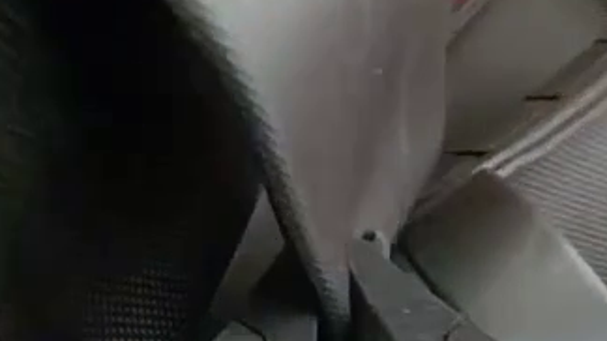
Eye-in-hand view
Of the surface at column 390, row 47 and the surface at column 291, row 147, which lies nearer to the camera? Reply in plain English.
The surface at column 291, row 147.
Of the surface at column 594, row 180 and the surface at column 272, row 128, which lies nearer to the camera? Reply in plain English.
The surface at column 272, row 128.
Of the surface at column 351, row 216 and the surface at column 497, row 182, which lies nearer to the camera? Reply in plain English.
The surface at column 351, row 216.
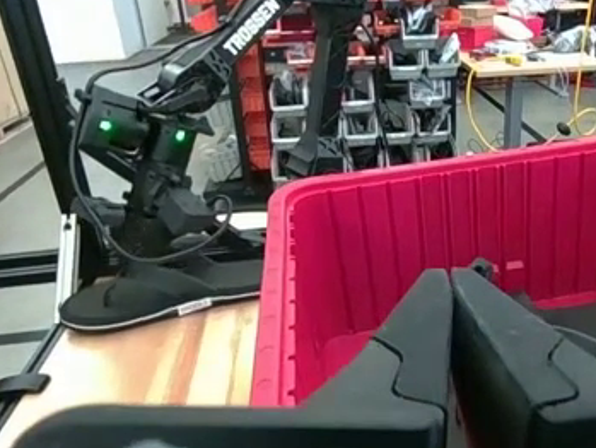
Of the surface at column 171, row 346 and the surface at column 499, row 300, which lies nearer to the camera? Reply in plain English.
The surface at column 499, row 300.
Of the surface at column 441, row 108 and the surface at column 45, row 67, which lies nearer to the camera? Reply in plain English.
The surface at column 45, row 67.
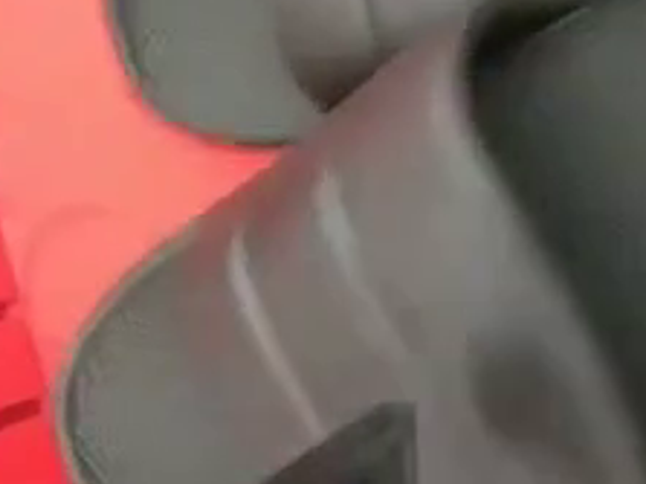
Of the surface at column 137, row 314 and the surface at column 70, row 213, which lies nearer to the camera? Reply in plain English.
The surface at column 137, row 314.
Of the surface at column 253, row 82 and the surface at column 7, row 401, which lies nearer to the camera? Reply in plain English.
The surface at column 253, row 82.
